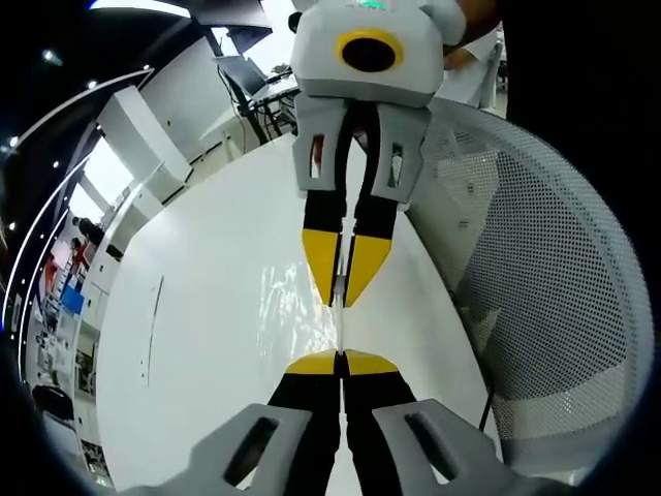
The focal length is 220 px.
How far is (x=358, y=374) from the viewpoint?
80mm

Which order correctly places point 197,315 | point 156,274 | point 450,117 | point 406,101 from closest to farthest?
point 406,101, point 450,117, point 197,315, point 156,274

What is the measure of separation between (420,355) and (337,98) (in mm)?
237

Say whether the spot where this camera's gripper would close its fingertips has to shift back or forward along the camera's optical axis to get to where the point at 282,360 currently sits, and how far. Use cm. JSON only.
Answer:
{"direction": "forward", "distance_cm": 11.5}

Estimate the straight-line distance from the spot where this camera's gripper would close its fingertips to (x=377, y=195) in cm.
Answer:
8.6

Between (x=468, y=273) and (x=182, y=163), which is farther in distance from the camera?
(x=182, y=163)

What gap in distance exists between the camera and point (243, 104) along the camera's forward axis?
2.268 feet

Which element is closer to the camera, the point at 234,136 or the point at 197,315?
the point at 197,315

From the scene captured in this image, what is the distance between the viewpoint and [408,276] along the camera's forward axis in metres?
0.253

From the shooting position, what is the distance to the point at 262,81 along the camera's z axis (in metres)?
0.752

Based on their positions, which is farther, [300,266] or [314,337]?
[300,266]

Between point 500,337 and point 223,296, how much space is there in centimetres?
39.8

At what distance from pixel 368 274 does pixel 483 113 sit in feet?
0.668

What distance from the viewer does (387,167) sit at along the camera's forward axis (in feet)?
0.397

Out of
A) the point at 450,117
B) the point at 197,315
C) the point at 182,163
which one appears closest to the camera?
the point at 450,117

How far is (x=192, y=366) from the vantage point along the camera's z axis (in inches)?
10.48

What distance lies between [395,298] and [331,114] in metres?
0.203

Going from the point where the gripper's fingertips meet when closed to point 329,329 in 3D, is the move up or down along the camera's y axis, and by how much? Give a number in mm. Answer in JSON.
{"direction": "down", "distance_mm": 45}

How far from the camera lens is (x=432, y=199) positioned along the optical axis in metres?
0.267

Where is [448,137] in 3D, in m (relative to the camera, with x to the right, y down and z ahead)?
(0.133, -0.131, 0.211)

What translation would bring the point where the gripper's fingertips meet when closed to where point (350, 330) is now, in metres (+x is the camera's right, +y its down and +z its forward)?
(0.019, 0.043, 0.115)

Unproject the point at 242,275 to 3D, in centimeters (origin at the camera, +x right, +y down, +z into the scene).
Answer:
(-15.8, 4.5, 34.4)

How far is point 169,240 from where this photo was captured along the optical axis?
541 mm

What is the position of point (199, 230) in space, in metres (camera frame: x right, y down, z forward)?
(-0.354, -0.045, 0.488)

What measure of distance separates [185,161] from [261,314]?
4.567 metres

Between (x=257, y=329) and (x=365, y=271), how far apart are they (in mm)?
214

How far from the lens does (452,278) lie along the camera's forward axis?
0.803ft
